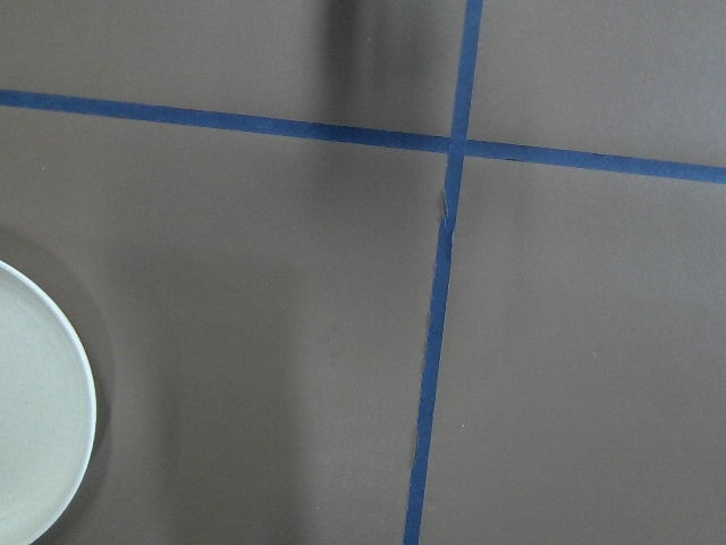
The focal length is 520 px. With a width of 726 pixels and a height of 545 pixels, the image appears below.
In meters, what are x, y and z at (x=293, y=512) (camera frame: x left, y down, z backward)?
(0.046, 0.157, -0.341)

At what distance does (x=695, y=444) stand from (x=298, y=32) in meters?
0.36

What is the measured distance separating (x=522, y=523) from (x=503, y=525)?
0.042 ft

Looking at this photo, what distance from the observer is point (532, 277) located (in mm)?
332

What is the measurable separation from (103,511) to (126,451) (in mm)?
44

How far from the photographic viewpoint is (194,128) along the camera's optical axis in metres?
0.32

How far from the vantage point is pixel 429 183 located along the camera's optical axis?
32.7 cm

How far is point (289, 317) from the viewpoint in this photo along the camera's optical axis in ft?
1.09

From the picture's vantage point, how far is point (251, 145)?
0.33m

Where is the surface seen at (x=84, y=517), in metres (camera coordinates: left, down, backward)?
(0.183, 0.161, -0.342)

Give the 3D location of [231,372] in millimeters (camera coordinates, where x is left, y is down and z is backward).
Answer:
(85, 65, -335)

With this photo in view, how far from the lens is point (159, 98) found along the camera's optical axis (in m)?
0.32

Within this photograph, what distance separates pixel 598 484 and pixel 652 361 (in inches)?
3.44

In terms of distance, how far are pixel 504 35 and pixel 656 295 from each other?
0.19 metres

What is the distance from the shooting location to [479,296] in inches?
13.10

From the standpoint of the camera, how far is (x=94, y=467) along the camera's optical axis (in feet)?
1.11

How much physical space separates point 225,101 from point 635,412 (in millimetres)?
327

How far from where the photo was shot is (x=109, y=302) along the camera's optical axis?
33.2 centimetres
